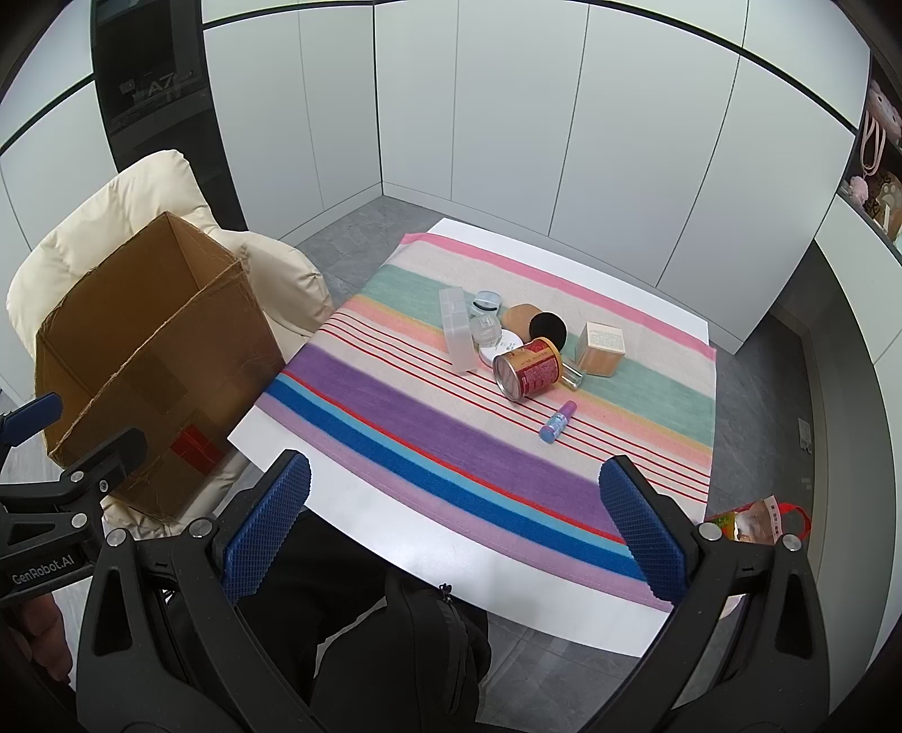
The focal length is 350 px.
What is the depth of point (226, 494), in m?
0.391
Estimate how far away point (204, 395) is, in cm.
31.3
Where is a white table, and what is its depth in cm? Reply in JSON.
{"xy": [395, 542], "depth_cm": 29.8}
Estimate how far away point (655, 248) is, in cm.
103.8
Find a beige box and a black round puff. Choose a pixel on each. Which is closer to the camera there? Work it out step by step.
Beige box: at (602, 348), depth ≈ 39.0 cm
Black round puff: at (547, 329), depth ≈ 44.2 cm
Compare the depths: 39.0 < 44.2
Answer: beige box
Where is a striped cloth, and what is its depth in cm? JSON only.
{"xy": [451, 440], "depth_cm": 36.8}
